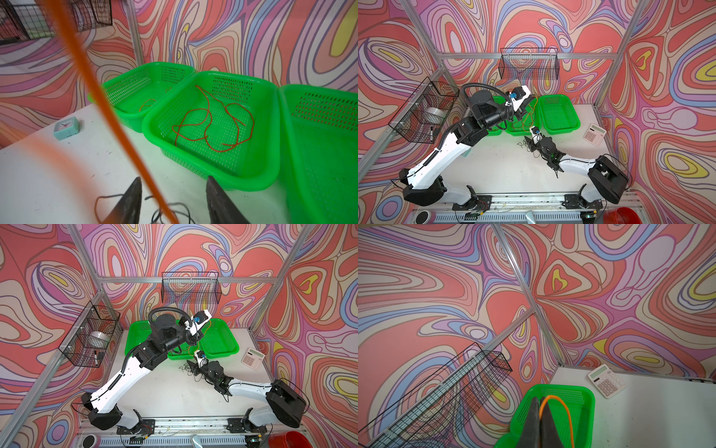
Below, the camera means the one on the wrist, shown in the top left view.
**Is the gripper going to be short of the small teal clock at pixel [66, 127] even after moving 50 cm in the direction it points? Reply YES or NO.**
NO

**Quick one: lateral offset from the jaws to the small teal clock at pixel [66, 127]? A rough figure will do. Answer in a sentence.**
Taken left-right from the claw, the small teal clock at pixel [66, 127] is located 33 cm to the left.

